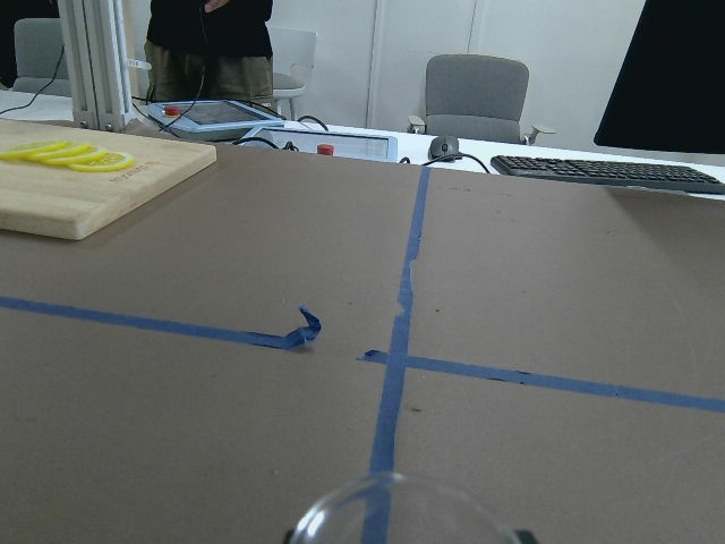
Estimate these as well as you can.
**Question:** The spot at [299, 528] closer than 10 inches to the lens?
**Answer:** Yes.

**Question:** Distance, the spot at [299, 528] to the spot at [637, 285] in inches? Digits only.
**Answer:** 12.4

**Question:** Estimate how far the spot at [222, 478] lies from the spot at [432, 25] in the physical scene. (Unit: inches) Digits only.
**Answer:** 94.9

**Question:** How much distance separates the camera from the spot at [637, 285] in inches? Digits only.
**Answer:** 15.3

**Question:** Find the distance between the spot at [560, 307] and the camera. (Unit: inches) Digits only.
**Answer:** 13.8

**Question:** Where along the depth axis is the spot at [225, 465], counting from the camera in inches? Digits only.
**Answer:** 8.3

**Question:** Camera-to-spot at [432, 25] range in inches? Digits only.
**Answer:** 90.2

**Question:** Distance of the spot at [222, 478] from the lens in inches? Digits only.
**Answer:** 8.0

